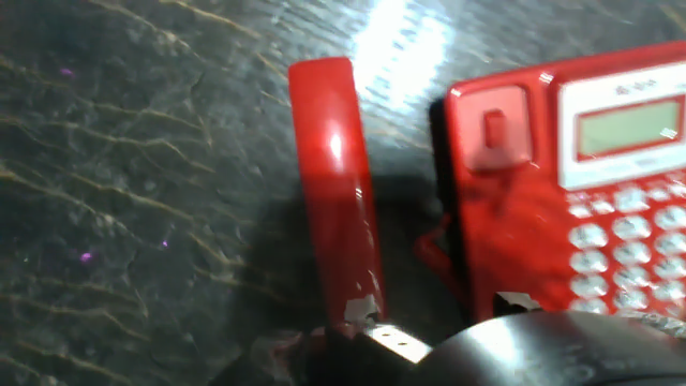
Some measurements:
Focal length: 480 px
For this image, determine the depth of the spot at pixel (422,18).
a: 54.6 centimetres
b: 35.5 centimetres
b
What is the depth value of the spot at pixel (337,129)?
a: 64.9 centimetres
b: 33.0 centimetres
b
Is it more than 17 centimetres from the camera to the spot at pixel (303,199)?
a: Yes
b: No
a
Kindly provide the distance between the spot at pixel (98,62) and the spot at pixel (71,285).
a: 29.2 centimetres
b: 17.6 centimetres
b
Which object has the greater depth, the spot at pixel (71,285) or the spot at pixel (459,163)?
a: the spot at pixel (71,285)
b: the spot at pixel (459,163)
a
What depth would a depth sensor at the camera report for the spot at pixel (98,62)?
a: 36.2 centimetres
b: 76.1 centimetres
a
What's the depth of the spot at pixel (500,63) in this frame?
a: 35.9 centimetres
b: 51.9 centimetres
a
